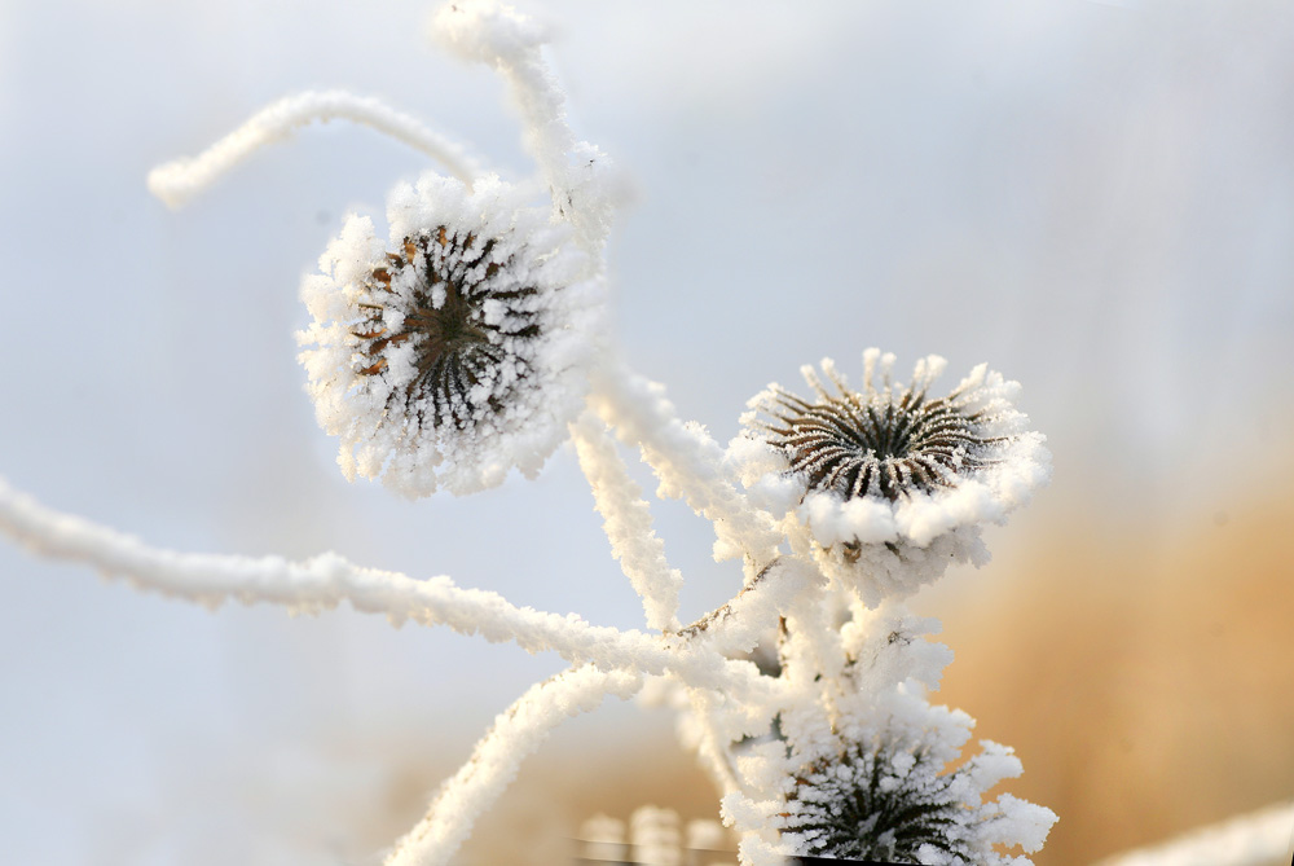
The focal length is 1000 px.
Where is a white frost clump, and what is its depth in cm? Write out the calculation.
Location: (449, 337)
Edges: (384, 482), (514, 192)
Apparent span = sqrt((514 - 384)**2 + (482 - 192)**2) = 318 px
True span ~ 2.3 cm
Depth = focal length * true span / apparent span = 1000 * 2.3 / 318 = 7.2 cm
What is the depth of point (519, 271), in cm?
7.1
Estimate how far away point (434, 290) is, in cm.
7.3
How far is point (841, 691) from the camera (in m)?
0.10
